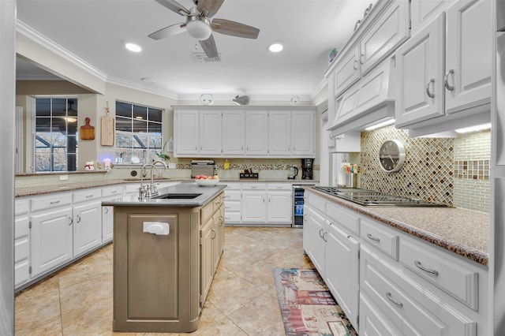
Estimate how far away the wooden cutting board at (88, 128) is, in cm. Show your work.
Opposite edges: (87, 117), (87, 140)
Real span ~ 40.1 cm
Span in pixels = 140 - 117 = 23 px
Focal length ~ 230 px
Distance from the camera = focal length * real span / span in pixels = 230 * 40.1 / 23 = 401.0 cm
